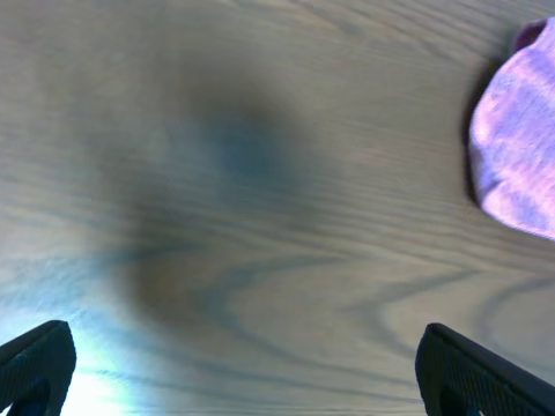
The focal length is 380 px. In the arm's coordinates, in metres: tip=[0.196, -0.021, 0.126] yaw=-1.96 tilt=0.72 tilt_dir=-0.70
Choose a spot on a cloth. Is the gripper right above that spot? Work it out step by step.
Cloth: pixel (538, 150)
Spot straight below the gripper: (180, 314)
Error right in the image: about 0.277 m
Error up in the image: about 0.126 m
Image right, in the arm's axes = (cos(yaw), sin(yaw)) = (cos(-1.96), sin(-1.96)) = (-0.379, -0.925)
Image up, in the arm's axes = (-sin(yaw), cos(yaw)) = (0.925, -0.379)
Move = error right * image right + error up * image up = 0.277 * (-0.379, -0.925) + 0.126 * (0.925, -0.379) = (0.012, -0.304) m
Target = tip + move = (0.196, -0.021) + (0.012, -0.304) = (0.208, -0.325) m
Distance to move = sqrt(0.012^2 + (-0.304)^2) = 0.304 m
Lined up (within 0.02 m)? 0.304 >= 0.02, so no
